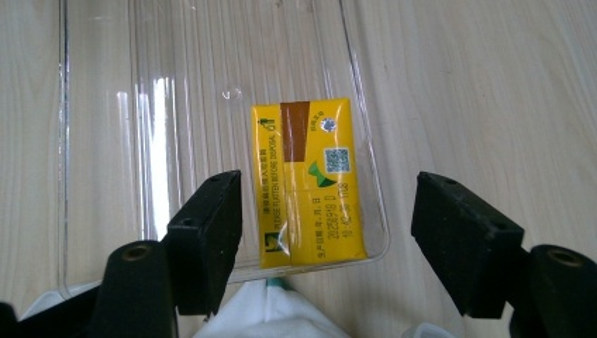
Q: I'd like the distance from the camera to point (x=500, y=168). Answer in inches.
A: 9.5 inches from the camera.
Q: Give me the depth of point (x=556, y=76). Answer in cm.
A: It's about 25.7 centimetres away.
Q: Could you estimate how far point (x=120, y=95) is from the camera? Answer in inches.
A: It's about 9.4 inches away.
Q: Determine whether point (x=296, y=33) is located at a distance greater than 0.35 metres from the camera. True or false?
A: false
